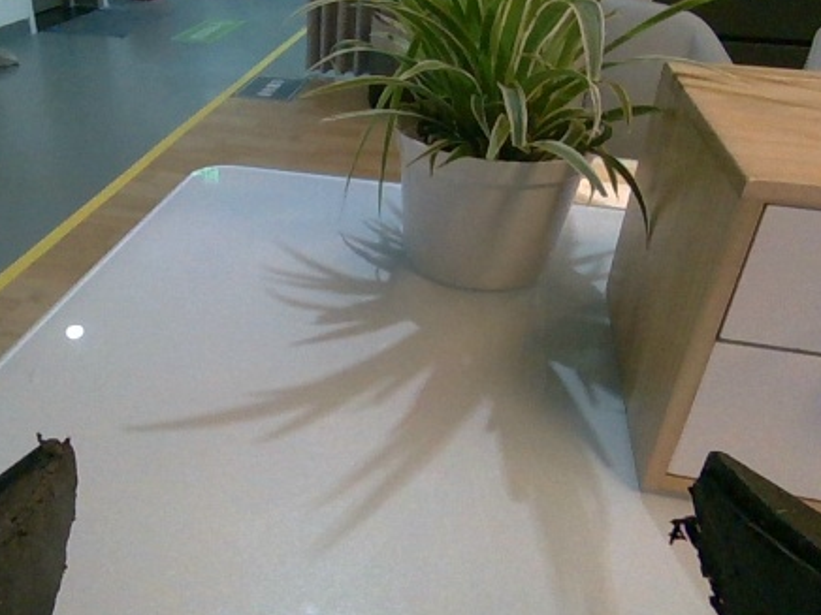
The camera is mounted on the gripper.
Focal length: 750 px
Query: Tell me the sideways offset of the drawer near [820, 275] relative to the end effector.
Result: right by 246 mm
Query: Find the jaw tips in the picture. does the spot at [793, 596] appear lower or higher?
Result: lower
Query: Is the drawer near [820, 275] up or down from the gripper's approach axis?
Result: down
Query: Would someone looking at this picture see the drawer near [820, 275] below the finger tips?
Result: no
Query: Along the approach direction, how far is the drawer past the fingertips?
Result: approx. 254 mm
